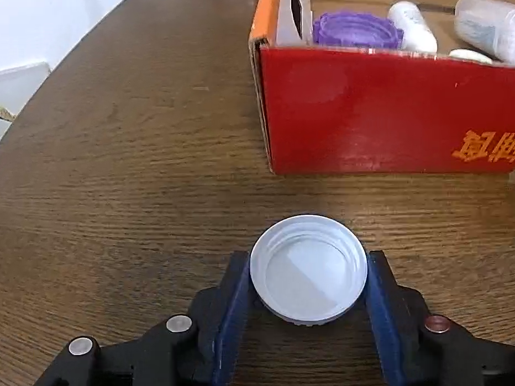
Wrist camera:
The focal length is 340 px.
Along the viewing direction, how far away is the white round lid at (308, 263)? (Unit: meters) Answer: Approximately 0.11 meters.
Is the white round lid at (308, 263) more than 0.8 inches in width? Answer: Yes.
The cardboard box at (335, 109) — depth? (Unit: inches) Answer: Approximately 5 inches.
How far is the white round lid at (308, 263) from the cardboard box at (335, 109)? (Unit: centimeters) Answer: Approximately 6 centimeters.
